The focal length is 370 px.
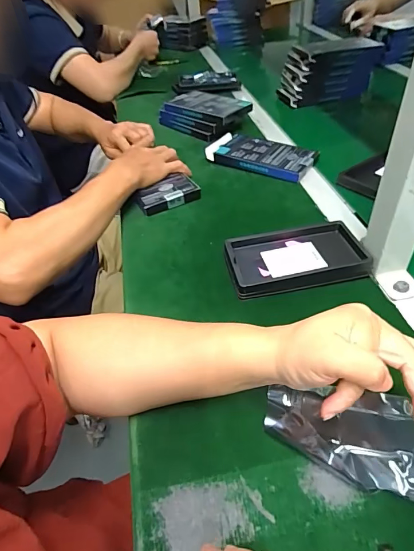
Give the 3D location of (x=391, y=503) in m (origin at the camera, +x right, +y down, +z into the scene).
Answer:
(0.137, 0.170, 0.262)

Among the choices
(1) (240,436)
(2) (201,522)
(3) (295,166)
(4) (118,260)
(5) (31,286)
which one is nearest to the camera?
(2) (201,522)

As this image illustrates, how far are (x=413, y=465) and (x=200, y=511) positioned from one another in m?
0.17

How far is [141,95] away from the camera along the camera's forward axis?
1.06 m

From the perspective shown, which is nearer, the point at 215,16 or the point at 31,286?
the point at 31,286

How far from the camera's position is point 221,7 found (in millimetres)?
1355

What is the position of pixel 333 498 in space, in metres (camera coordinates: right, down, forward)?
(0.095, 0.169, 0.266)

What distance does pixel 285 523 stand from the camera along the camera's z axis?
0.841ft

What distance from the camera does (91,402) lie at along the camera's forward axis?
12.03 inches

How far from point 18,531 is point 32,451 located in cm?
6.2

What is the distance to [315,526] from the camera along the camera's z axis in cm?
25.3

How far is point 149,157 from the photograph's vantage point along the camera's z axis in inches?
24.00

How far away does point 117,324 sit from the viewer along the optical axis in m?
0.33

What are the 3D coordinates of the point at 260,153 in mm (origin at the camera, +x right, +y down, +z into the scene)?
(98, -219, 687)

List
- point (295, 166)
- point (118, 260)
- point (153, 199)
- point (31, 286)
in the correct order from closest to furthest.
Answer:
point (31, 286) < point (153, 199) < point (295, 166) < point (118, 260)

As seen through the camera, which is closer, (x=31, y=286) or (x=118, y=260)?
(x=31, y=286)

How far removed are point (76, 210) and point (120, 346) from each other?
25.0cm

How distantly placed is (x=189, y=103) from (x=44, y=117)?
1.054 feet

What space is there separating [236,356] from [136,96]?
3.233ft

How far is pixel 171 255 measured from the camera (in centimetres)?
50.3

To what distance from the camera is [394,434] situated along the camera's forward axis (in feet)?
0.96

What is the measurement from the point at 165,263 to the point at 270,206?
0.646 ft

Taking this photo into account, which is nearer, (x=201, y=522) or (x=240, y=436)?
(x=201, y=522)
